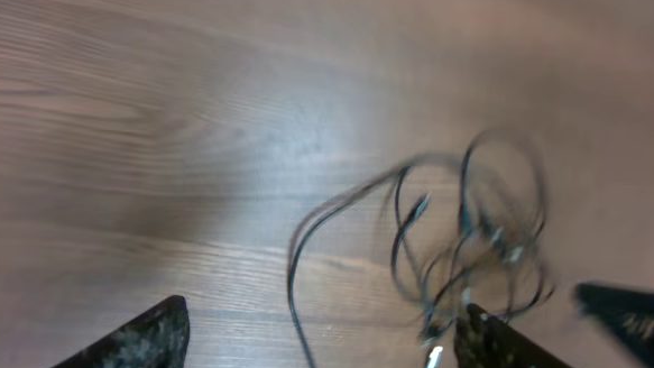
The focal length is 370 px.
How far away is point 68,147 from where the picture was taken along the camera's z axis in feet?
1.106

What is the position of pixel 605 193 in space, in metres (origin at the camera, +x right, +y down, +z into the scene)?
(0.409, 0.014, 0.529)

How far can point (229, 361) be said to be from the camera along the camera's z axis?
0.390m

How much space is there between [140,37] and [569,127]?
0.542 meters

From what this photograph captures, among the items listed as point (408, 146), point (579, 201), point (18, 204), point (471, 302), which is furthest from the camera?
point (579, 201)

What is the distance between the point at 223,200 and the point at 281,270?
9.9 cm

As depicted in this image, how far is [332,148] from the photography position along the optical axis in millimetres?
409

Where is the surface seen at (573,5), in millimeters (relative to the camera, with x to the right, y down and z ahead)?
(336, -243, 493)

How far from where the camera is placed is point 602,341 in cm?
54.8

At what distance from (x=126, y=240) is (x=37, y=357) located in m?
0.134

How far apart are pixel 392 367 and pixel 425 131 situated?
293 mm

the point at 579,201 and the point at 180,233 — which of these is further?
the point at 579,201

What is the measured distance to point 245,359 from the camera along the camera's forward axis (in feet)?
1.296

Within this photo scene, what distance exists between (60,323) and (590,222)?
66.9cm

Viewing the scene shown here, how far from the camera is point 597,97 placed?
51.4 centimetres

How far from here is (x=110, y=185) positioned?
13.72 inches

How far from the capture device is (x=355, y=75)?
0.411 meters

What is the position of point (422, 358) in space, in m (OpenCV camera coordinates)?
(0.121, 0.222, 0.459)

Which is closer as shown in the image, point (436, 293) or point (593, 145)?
point (436, 293)

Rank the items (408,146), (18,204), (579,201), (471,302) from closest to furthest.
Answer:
(18,204) < (408,146) < (471,302) < (579,201)

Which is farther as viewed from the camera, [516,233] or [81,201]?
[516,233]

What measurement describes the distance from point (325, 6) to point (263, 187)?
8.22 inches

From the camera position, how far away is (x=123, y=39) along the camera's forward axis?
34.5 cm
